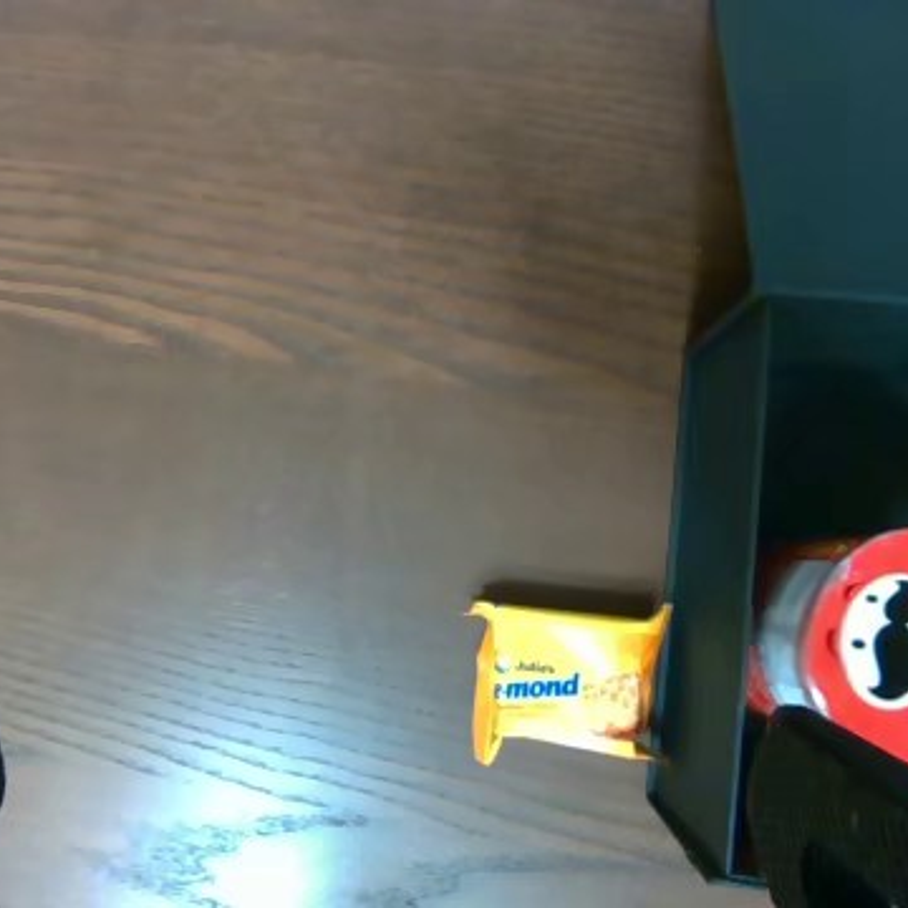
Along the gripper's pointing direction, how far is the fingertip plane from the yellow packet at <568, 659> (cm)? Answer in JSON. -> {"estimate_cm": 16.9}
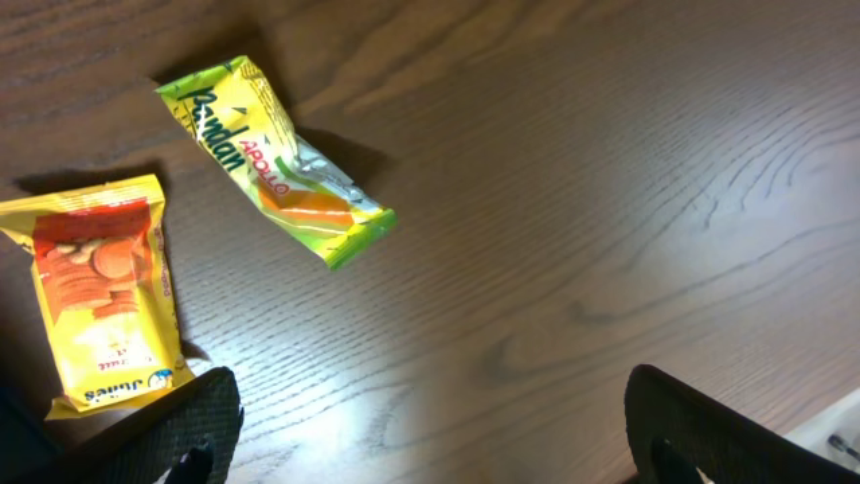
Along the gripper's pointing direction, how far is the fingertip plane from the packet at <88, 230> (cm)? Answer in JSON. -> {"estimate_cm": 11.1}
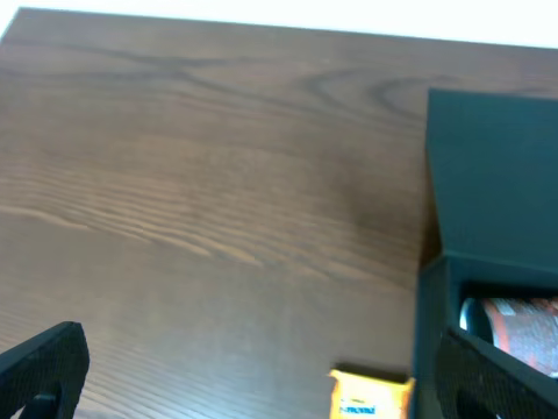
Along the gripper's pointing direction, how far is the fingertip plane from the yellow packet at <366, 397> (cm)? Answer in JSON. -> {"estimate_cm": 15.9}
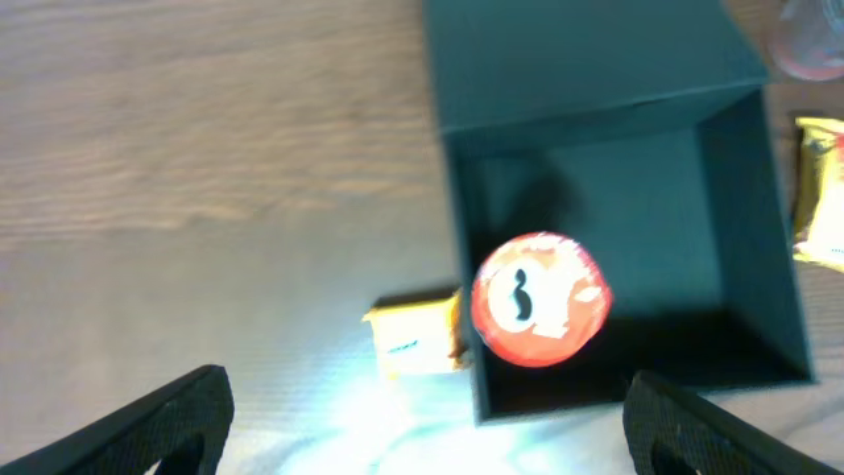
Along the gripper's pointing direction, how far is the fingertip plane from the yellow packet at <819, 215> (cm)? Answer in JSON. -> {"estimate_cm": 19.9}
